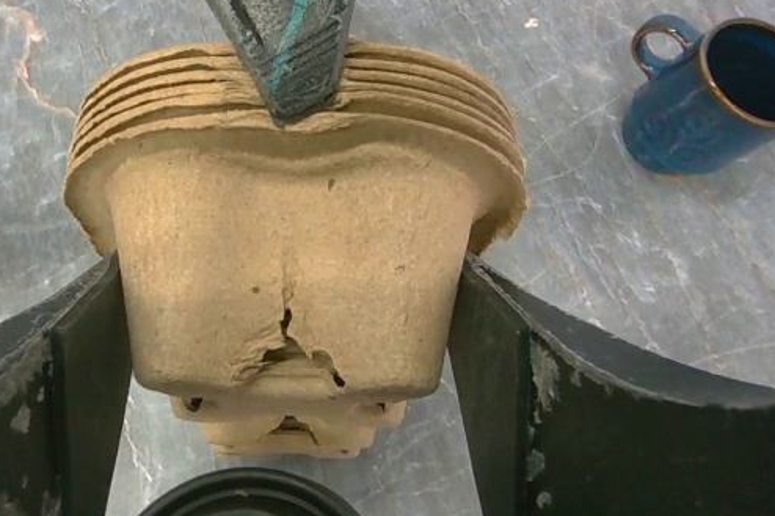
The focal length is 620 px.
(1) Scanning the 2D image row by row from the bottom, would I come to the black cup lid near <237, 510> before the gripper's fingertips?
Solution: yes
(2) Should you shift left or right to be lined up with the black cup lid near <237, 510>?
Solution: left
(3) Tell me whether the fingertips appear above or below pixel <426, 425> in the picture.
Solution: above
